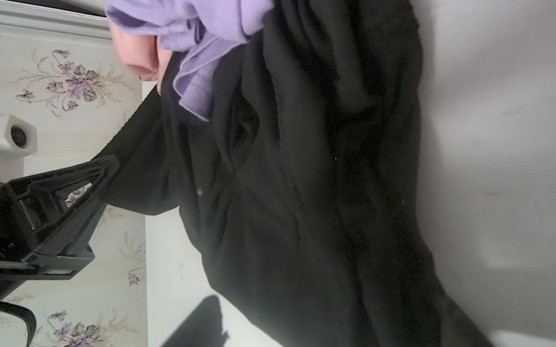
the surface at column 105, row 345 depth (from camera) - 69 centimetres
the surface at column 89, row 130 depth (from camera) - 69 centimetres
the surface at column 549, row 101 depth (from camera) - 6 centimetres
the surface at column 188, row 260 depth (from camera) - 38 centimetres
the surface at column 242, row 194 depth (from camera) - 19 centimetres
